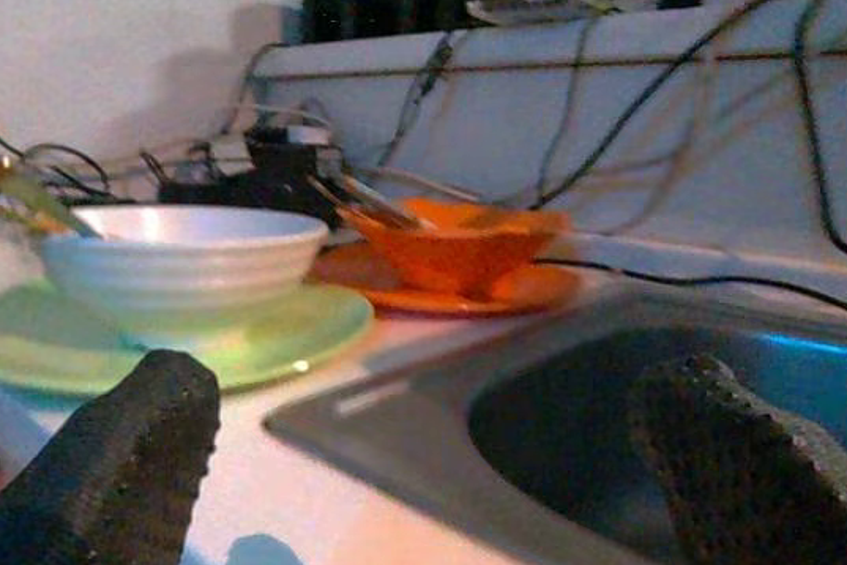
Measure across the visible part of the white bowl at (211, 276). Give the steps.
Real span ≈ 12.1 cm
Opposite edges: (48, 276), (303, 276)
Span in pixels = 303 - 48 = 255 px
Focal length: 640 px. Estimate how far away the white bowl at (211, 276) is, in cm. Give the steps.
Distance = focal length × real span / span in pixels = 640 × 12.1 / 255 = 30.4 cm
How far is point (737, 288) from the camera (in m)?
0.551
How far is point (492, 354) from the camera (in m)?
0.382
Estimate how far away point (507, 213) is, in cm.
58.2
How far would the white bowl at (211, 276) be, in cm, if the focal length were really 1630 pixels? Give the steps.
Distance = focal length × real span / span in pixels = 1630 × 12.1 / 255 = 77.3 cm
